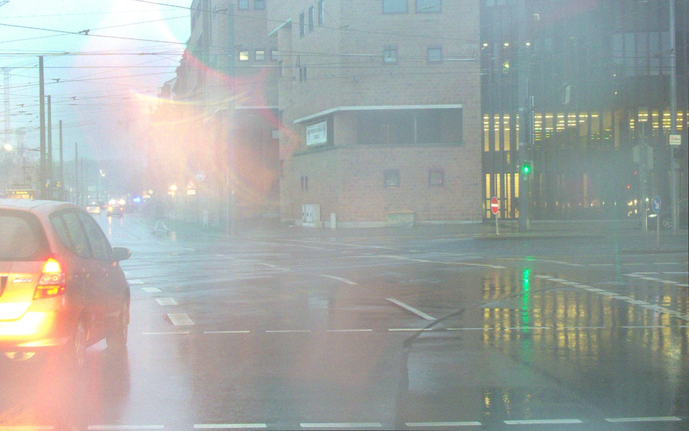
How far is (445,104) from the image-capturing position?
66.5 metres

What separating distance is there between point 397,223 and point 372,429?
5875 centimetres

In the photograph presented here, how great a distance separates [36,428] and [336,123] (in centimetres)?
6171

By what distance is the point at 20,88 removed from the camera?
9398 mm

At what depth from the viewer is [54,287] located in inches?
373

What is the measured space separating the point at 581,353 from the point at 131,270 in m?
34.7

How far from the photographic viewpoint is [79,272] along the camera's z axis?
9677 mm

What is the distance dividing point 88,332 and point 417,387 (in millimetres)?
2655

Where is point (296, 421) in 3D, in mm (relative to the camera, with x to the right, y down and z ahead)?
(-304, 1404, 8289)

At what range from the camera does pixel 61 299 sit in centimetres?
946

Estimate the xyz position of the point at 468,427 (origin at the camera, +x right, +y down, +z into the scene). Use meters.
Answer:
(0.84, 1.43, 8.22)

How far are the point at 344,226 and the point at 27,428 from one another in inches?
2276

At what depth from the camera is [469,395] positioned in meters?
9.36

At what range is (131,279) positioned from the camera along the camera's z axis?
31.4 feet

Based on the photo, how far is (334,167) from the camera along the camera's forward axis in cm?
7070

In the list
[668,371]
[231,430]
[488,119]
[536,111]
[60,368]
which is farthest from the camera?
[488,119]

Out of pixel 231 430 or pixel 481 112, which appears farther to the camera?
pixel 481 112

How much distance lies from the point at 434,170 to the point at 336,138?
7.01 meters

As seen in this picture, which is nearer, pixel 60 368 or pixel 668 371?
pixel 60 368

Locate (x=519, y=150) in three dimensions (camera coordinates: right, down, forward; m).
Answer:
(9.57, -3.24, 66.26)

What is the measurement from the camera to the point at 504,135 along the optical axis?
66621 millimetres

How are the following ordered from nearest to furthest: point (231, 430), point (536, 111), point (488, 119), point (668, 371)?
1. point (231, 430)
2. point (668, 371)
3. point (536, 111)
4. point (488, 119)
